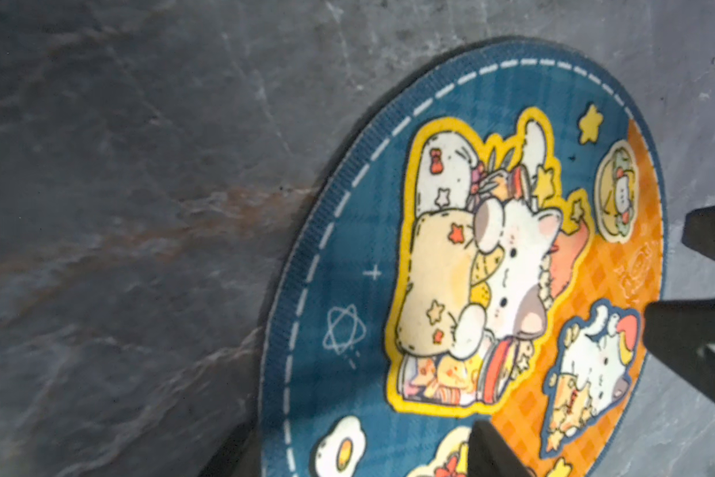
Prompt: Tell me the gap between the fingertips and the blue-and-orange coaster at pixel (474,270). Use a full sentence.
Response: The blue-and-orange coaster at pixel (474,270) lies roughly 2.2in from the fingertips.

